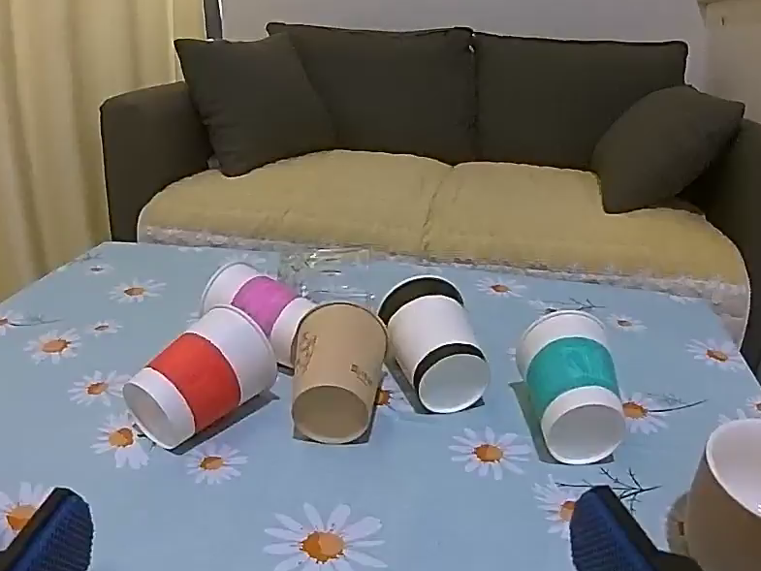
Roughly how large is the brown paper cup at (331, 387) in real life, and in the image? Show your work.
Actual size: about 10.3 cm
Opposite edges: (321, 442), (349, 302)
Size in the image = sqrt((349 - 321)^2 + (442 - 302)^2) = 143 px
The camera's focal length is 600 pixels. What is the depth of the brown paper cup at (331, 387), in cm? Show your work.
Depth = focal length * actual size / size in the image = 600 * 10.3 / 143 = 43.2 cm
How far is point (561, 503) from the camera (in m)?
0.330
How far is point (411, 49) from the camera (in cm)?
132.8
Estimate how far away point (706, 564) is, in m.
0.246
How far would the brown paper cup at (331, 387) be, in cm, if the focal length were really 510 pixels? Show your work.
Depth = focal length * actual size / size in the image = 510 * 10.3 / 143 = 36.7 cm
